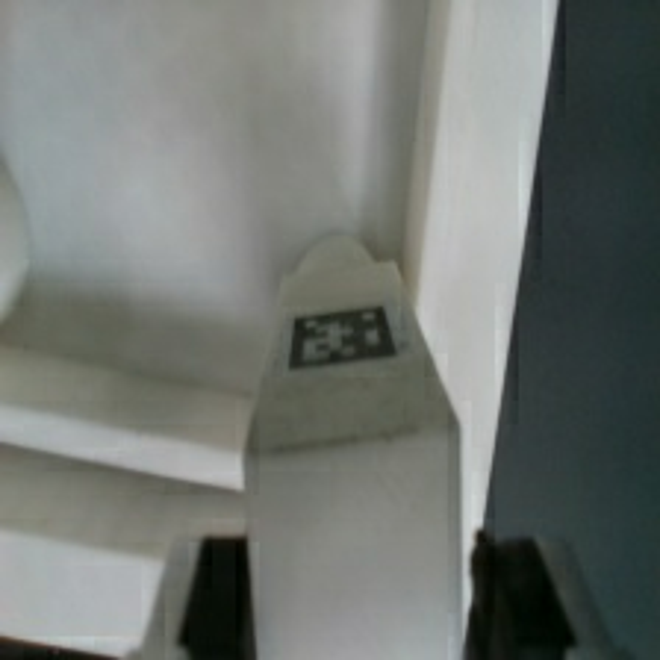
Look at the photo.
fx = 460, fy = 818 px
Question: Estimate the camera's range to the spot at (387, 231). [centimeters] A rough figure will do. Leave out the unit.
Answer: 15

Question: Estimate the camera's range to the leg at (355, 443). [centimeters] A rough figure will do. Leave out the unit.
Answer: 7

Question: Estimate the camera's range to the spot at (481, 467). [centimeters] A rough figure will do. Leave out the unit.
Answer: 13

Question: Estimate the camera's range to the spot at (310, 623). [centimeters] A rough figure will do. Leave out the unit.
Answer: 7

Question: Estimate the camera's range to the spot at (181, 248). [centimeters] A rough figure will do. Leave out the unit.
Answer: 15

